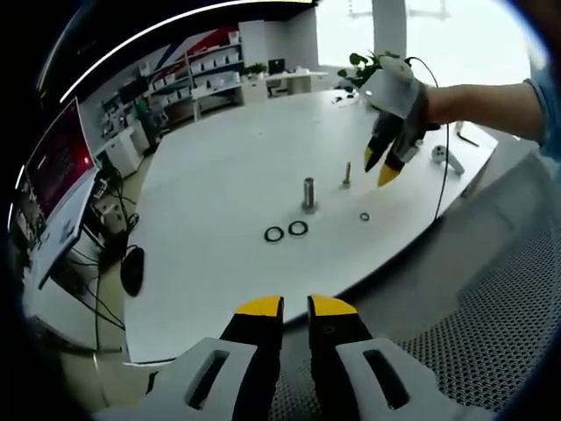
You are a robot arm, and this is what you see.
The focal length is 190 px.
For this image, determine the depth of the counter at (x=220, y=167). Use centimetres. Roughly 50.4 cm.
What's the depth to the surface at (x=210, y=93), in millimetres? Roughly 2235 mm.
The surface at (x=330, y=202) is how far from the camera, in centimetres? Roughly 36.7 cm.
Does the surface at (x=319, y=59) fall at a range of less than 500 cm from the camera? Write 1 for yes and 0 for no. 1
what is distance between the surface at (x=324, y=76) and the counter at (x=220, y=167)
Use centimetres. Roughly 355.8 cm.
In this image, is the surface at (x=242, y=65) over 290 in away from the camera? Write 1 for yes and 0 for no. 0
